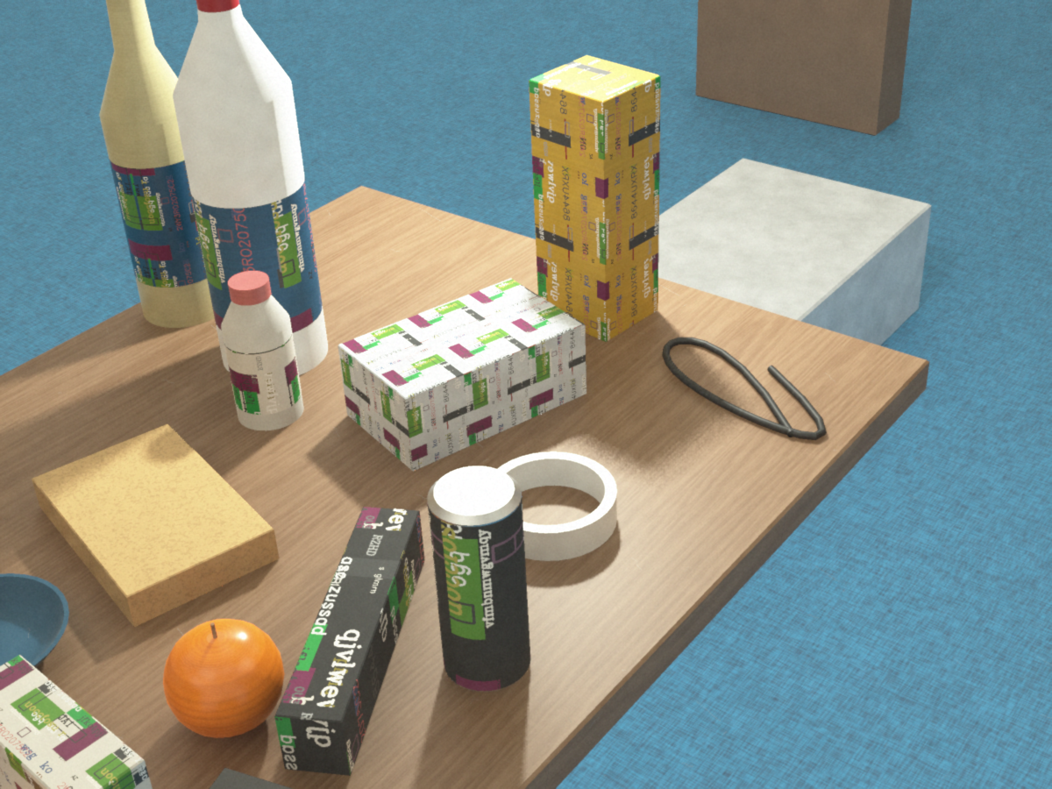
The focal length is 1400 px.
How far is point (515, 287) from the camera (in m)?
1.116
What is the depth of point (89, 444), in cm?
107.1
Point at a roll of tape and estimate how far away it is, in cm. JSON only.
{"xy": [570, 476], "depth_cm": 99.5}
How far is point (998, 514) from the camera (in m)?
2.079
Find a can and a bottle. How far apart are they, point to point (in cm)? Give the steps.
Can: pixel (480, 577), depth ≈ 78.0 cm
Bottle: pixel (248, 173), depth ≈ 103.8 cm
Difference in the image plane ≈ 32.2 cm
Depth difference = 103.8 − 78.0 = 25.8 cm
Distance = √(difference in the image plane² + depth difference²) = √(32.2² + 25.8²) = 41.3 cm
